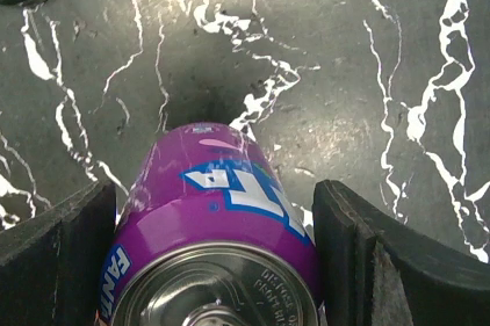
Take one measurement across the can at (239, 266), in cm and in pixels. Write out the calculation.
True size ≈ 5.6 cm
Edges: (103, 266), (317, 266)
Size in the image = 317 - 103 = 214 px
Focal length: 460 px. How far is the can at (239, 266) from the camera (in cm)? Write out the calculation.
Distance = focal length × true size / size in the image = 460 × 5.6 / 214 = 12.0 cm
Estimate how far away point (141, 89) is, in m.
0.26
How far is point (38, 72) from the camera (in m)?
0.26
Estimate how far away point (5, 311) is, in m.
0.07
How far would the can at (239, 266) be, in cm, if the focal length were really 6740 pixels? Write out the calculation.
Distance = focal length × true size / size in the image = 6740 × 5.6 / 214 = 176.4 cm
